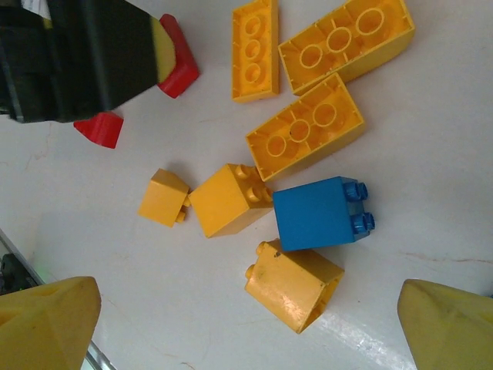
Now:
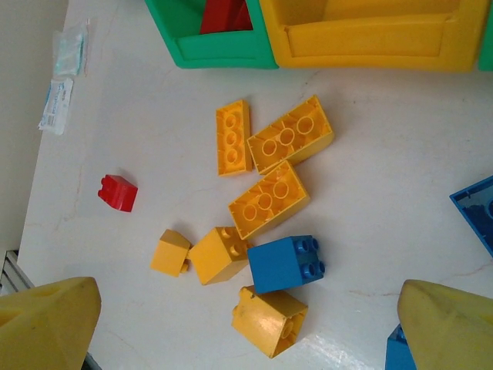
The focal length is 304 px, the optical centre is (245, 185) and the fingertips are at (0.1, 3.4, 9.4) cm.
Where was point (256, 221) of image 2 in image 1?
[285, 158]
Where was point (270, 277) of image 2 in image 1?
[305, 229]
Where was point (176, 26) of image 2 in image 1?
out of view
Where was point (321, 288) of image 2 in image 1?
[365, 249]
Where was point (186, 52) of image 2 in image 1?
out of view
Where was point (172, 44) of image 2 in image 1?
out of view
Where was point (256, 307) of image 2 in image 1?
[282, 269]
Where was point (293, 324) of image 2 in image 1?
[326, 291]
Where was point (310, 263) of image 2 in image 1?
[363, 214]
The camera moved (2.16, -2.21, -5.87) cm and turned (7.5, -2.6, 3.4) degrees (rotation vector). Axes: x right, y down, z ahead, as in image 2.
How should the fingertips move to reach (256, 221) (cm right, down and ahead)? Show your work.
Same point in image 1: (285, 158)
Lens distortion: small
With the camera's turn undone = (285, 158) rotated by (-7.5, 2.6, -3.4) degrees = (298, 195)
Disparity in x = 298 - 256 = 42 px
Pixels from centre = 298 - 245 = 53 px
Depth = (focal length · move right - pixels from centre · move ahead) / disparity = (304 · 2.16 - 53 · (-5.87)) / 42 = (656.64 - (-311.11)) / 42 = 967.75 / 42 = 23.0 cm
Right of the camera = (x - centre x) · depth / focal length = (256 - 245) · 23.0 / 304 = 0.8 cm
Down from the camera = (y - centre y) · depth / focal length = (221 - 185) · 23.0 / 304 = 2.7 cm
From the fingertips = (right, down, depth) - fingertips = (0.8, 2.7, 23.0) - (0.1, 3.4, 9.4) = (0.7, -0.7, 13.6) cm
Would the fingertips close on that exact spot? no
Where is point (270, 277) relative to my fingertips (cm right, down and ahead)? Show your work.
Same point in image 1: (305, 229)
Lens distortion: small
With the camera's turn undone = (305, 229) rotated by (-7.5, 2.6, -3.4) degrees = (325, 267)
Disparity in x = 325 - 270 = 55 px
Pixels from centre = 325 - 245 = 80 px
Depth = (focal length · move right - pixels from centre · move ahead) / disparity = (304 · 2.16 - 80 · (-5.87)) / 55 = (656.64 - (-469.6)) / 55 = 1126.24 / 55 = 20.5 cm
Right of the camera = (x - centre x) · depth / focal length = (270 - 245) · 20.5 / 304 = 1.7 cm
Down from the camera = (y - centre y) · depth / focal length = (277 - 185) · 20.5 / 304 = 6.2 cm
From the fingertips = (right, down, depth) - fingertips = (1.7, 6.2, 20.5) - (0.1, 3.4, 9.4) = (1.6, 2.8, 11.1) cm
Would the fingertips close on that exact spot? no
